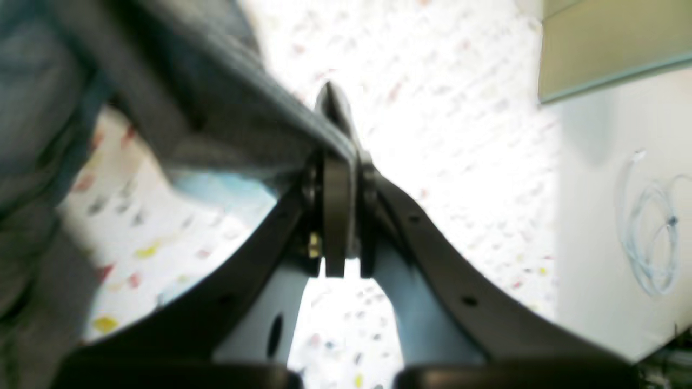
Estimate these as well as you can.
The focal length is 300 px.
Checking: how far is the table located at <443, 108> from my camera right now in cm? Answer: 31.6 centimetres
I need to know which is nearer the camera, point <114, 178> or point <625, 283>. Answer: point <114, 178>
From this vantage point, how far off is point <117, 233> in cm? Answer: 19.9 centimetres
